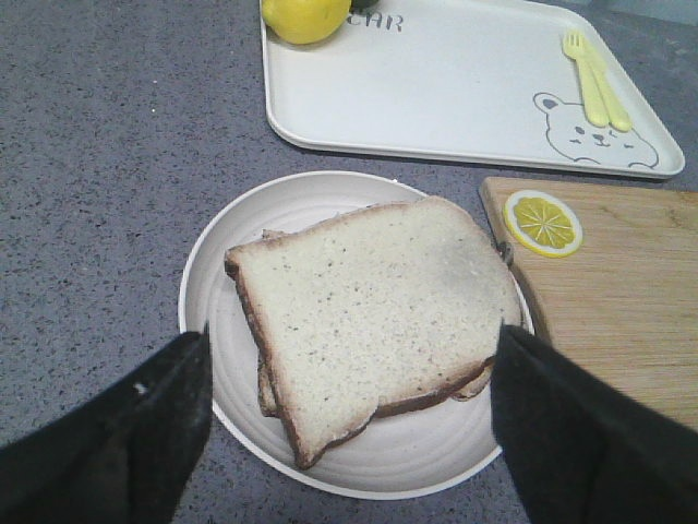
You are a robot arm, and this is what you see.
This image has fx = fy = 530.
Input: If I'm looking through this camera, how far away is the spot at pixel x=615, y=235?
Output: 400 mm
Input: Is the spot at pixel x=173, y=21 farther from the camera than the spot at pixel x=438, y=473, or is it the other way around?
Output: the spot at pixel x=173, y=21
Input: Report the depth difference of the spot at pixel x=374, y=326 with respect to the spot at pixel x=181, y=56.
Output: -163 mm
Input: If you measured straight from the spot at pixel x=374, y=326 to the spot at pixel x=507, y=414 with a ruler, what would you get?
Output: 165 mm
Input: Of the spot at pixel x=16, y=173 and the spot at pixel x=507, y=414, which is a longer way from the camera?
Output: the spot at pixel x=16, y=173
